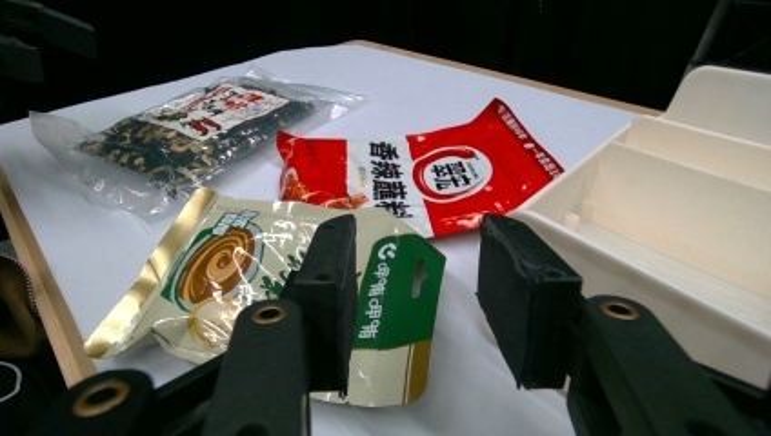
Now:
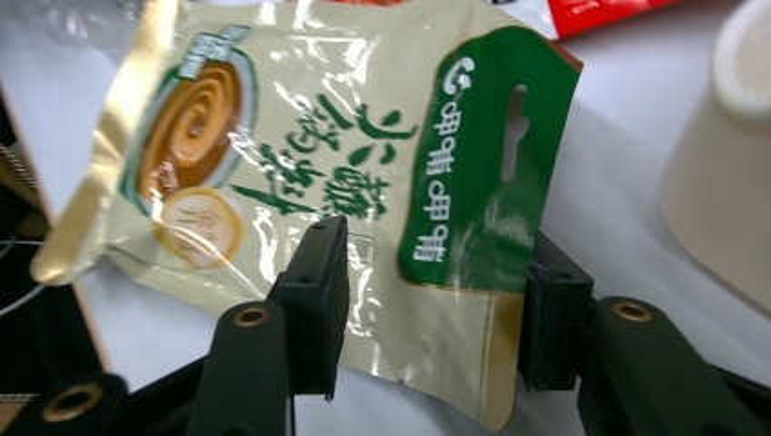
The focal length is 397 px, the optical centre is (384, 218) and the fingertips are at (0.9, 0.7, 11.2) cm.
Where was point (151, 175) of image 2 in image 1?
[190, 287]
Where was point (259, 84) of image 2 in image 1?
[265, 242]
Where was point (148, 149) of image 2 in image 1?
[187, 272]
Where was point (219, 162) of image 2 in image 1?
[236, 283]
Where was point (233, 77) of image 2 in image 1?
[249, 237]
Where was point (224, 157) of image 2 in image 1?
[240, 280]
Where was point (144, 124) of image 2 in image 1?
[184, 258]
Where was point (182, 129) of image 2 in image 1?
[214, 263]
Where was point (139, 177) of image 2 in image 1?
[179, 288]
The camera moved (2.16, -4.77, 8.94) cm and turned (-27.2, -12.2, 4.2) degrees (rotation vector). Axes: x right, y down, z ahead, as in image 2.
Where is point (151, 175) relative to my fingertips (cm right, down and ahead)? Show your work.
Same point in image 1: (190, 287)
Lens distortion: small
Without the rotation = (190, 287) rotated by (27.2, 12.2, -4.2) degrees = (282, 106)
Disparity in x = 282 - 151 = 131 px
Pixels from centre = 282 - 384 = -102 px
Depth = (focal length · move right - pixels from centre · move ahead) / disparity = (397 · 2.16 - (-102) · 8.94) / 131 = (857.52 - (-911.88)) / 131 = 1769.4 / 131 = 13.5 cm
Right of the camera = (x - centre x) · depth / focal length = (151 - 384) · 13.5 / 397 = -7.9 cm
Down from the camera = (y - centre y) · depth / focal length = (175 - 218) · 13.5 / 397 = -1.5 cm
Offset = (right, down, depth) - fingertips = (-7.9, -1.5, 13.5) - (0.9, 0.7, 11.2) = (-8.8, -2.2, 2.3) cm
Between the fingers? no
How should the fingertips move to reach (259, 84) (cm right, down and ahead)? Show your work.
Same point in image 1: (265, 242)
Lens distortion: small
Without the rotation = (265, 242) rotated by (27.2, 12.2, -4.2) degrees = (343, 52)
Disparity in x = 343 - 259 = 84 px
Pixels from centre = 343 - 384 = -41 px
Depth = (focal length · move right - pixels from centre · move ahead) / disparity = (397 · 2.16 - (-41) · 8.94) / 84 = (857.52 - (-366.54)) / 84 = 1224.06 / 84 = 14.6 cm
Right of the camera = (x - centre x) · depth / focal length = (259 - 384) · 14.6 / 397 = -4.6 cm
Down from the camera = (y - centre y) · depth / focal length = (84 - 218) · 14.6 / 397 = -4.9 cm
Offset = (right, down, depth) - fingertips = (-4.6, -4.9, 14.6) - (0.9, 0.7, 11.2) = (-5.5, -5.6, 3.4) cm
Between the fingers? no
